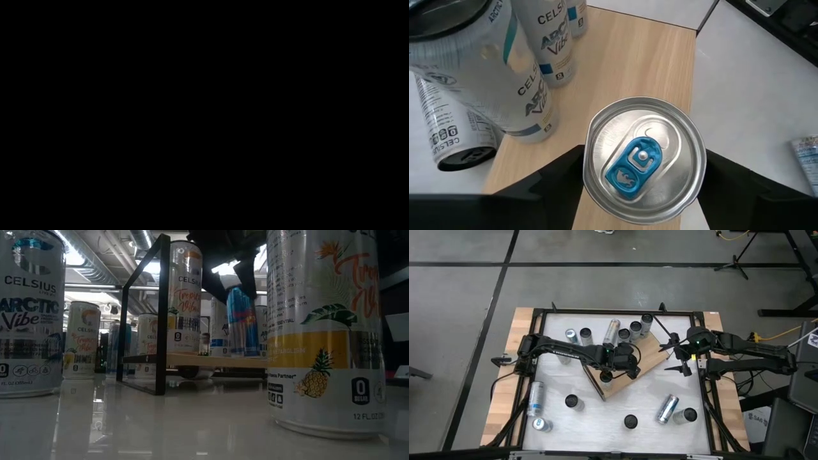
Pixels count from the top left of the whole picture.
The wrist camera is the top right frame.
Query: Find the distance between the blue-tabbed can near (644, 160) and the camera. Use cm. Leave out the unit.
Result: 8.6
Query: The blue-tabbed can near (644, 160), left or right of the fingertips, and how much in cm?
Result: right by 0.2
